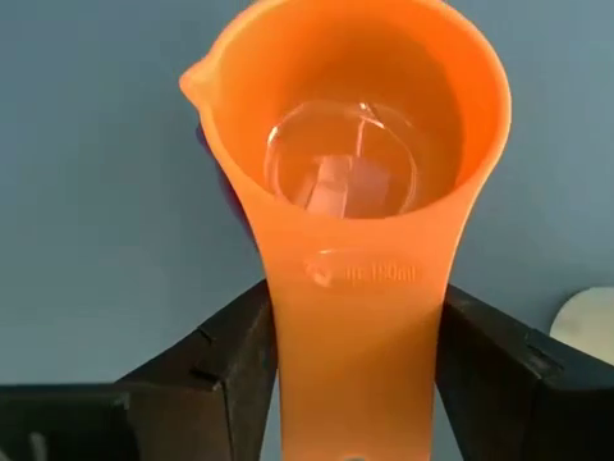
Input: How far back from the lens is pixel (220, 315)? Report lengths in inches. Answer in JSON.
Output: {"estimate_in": 3.3}
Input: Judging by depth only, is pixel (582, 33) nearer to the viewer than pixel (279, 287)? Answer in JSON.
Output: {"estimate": false}
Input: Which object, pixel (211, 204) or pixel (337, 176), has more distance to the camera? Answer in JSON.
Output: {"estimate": "pixel (211, 204)"}
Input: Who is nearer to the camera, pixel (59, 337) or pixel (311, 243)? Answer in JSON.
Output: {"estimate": "pixel (311, 243)"}
